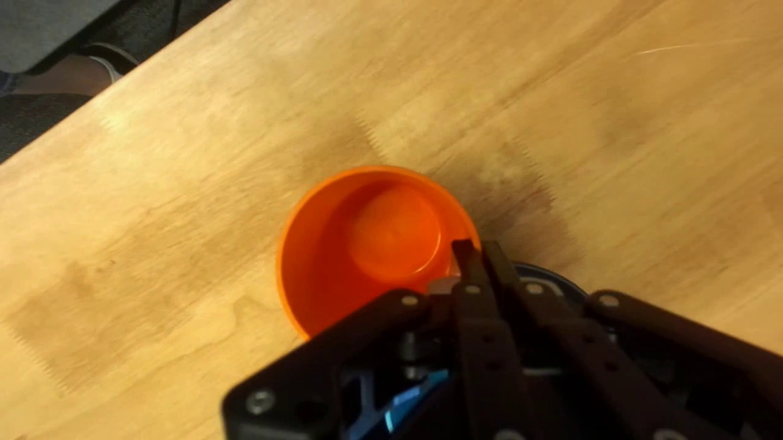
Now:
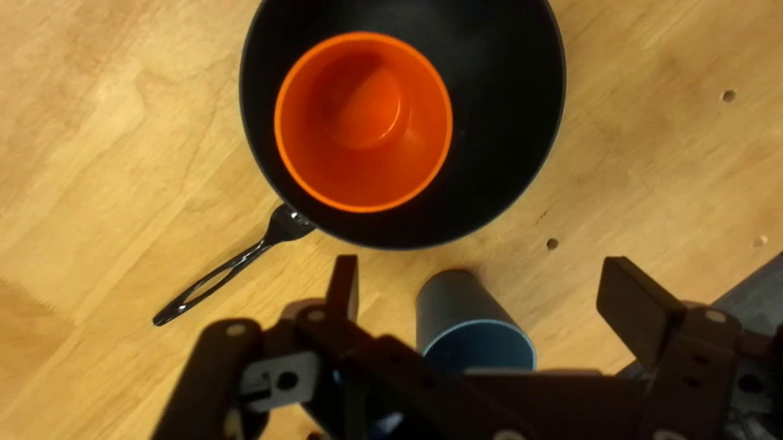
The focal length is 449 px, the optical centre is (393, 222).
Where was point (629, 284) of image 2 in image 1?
on the gripper
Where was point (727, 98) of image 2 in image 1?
hidden
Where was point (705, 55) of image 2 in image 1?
hidden
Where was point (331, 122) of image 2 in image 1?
hidden
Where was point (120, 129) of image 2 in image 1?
[206, 339]
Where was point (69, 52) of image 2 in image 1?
[186, 272]
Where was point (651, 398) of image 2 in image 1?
on the gripper
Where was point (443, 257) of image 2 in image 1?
out of view
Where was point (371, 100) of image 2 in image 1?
hidden
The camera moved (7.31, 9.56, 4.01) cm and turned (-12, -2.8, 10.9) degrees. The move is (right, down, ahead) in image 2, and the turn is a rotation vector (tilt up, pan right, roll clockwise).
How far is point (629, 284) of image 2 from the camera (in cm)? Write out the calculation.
Match in image 1: it moves with the camera, so can't triangulate
Depth by eye ≈ 14.0 cm
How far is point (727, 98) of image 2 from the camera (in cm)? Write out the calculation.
Match in image 1: hidden, so can't triangulate
Depth by eye ≈ 31.8 cm
